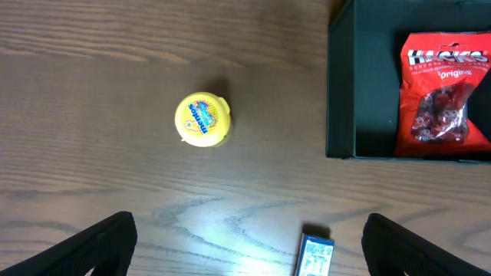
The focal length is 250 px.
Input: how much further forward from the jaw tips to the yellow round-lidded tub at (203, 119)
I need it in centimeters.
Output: 16.1 cm
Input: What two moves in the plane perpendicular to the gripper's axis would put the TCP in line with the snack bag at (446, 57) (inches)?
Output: Right by 9.6 in / up by 1.1 in
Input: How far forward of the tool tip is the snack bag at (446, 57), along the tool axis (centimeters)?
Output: 24.4 cm
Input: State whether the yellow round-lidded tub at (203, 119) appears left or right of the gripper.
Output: Left
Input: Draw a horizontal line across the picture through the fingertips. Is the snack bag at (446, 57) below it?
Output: No
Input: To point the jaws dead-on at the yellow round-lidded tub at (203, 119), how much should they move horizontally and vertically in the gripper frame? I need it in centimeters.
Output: Left by 4.3 cm / down by 2.1 cm
